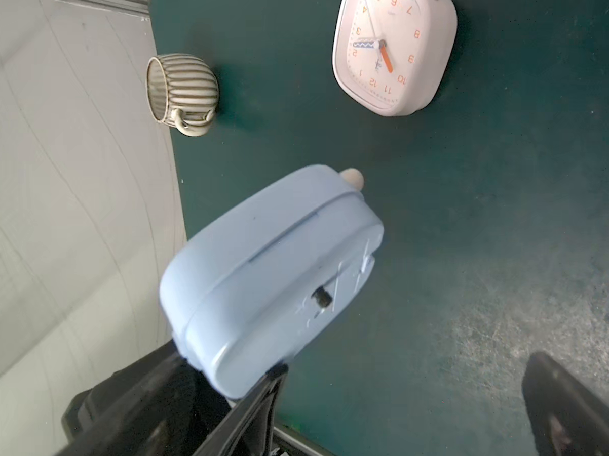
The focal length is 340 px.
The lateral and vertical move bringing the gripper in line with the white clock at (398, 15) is 33mm right and 79mm up.
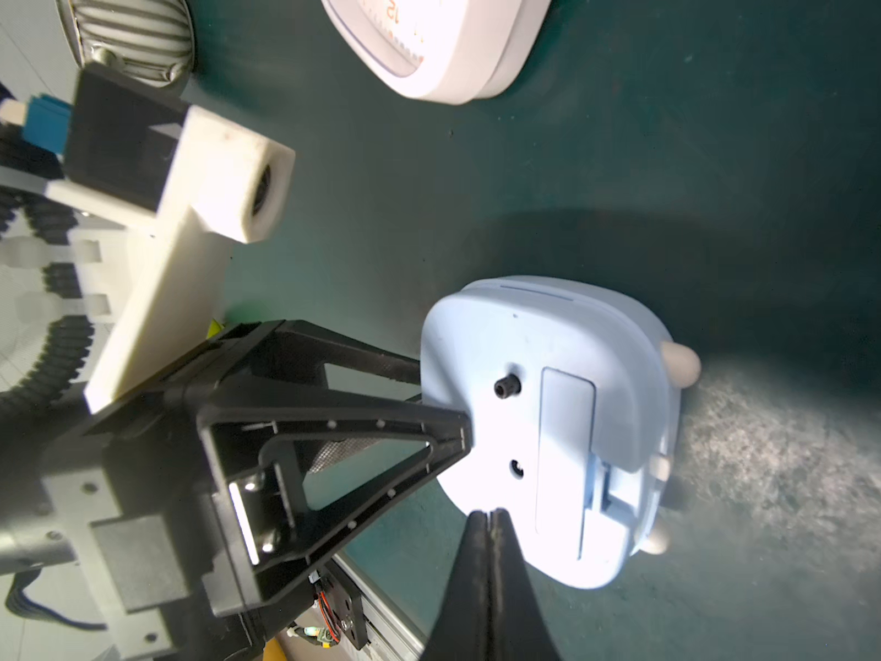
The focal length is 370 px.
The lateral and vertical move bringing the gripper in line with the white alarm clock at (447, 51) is 11mm left and 106mm up.
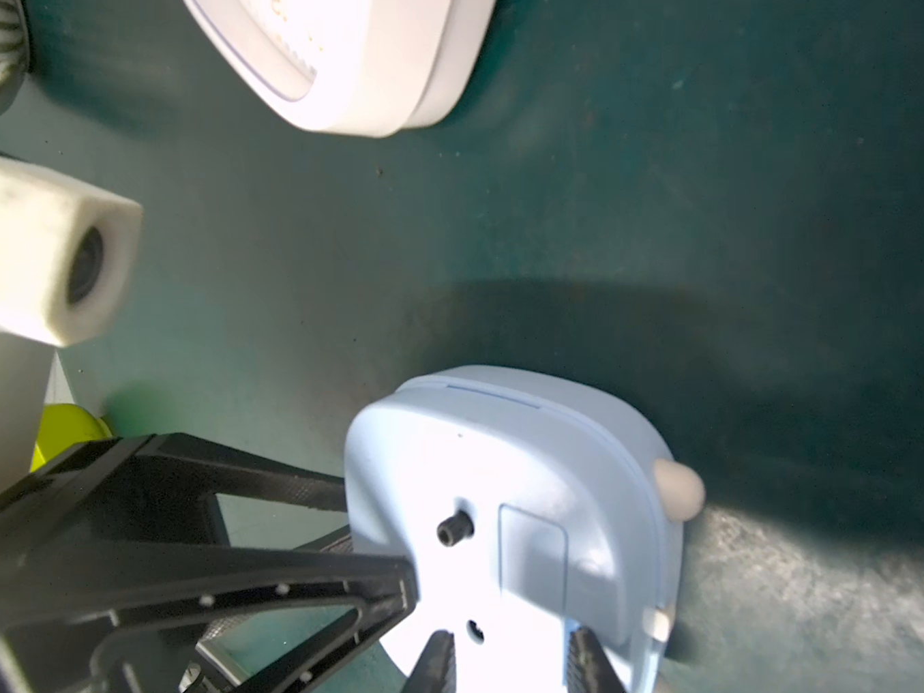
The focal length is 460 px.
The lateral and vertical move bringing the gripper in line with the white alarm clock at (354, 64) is 31mm left and 103mm up.
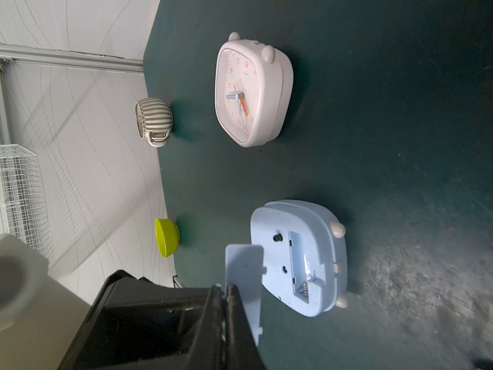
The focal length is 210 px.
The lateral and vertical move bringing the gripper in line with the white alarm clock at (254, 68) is 30mm right and 89mm up.
